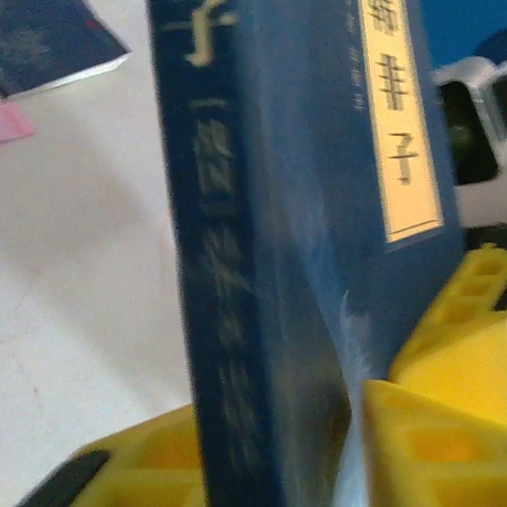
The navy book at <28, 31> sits 0.386 m from the gripper's fingertips.
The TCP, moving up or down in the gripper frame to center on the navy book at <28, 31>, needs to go 0.067 m up.
